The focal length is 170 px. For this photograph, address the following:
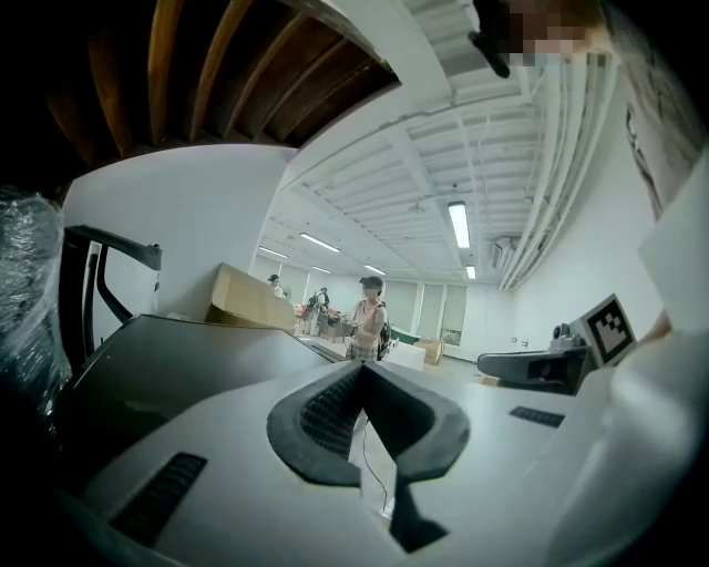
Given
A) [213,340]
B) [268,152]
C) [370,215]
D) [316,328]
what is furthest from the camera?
[316,328]

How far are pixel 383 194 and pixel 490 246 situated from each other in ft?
7.692

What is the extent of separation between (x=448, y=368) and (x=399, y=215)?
4.028 metres

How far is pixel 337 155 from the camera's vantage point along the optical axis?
53.74 inches

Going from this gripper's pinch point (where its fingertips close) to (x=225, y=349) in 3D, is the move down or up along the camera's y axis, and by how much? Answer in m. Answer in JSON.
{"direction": "down", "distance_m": 0.125}

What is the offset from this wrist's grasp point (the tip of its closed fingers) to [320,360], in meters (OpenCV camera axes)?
(-0.118, 0.183, 0.356)

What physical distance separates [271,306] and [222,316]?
0.333 m

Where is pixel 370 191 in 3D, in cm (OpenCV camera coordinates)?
(18.1, -127.9, 218.6)

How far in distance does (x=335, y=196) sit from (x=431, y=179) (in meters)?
1.460

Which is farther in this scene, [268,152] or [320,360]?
[268,152]

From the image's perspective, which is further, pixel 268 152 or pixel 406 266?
pixel 406 266

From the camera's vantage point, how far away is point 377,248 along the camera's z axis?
427.9cm

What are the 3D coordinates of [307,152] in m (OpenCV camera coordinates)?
(-0.493, -1.270, 1.364)

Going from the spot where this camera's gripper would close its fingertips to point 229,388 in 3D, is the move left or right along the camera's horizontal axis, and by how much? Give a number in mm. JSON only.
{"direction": "left", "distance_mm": 226}

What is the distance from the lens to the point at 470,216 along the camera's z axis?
6.955ft

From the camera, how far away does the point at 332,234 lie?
3.949 metres

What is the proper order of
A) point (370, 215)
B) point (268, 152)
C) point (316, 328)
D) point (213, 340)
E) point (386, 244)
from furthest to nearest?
point (316, 328)
point (386, 244)
point (370, 215)
point (268, 152)
point (213, 340)

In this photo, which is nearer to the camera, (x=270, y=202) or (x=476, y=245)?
(x=270, y=202)

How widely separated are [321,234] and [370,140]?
3.135 metres

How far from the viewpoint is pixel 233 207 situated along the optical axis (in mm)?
1178

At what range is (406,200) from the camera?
87.77 inches

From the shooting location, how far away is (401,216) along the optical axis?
2650mm

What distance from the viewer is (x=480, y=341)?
4049 millimetres

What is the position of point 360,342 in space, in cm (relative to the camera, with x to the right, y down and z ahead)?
(2.8, 59.9, 157.2)

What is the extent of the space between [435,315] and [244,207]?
535.4cm

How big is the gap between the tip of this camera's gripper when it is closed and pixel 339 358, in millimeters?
1387

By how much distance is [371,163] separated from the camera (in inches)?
66.16
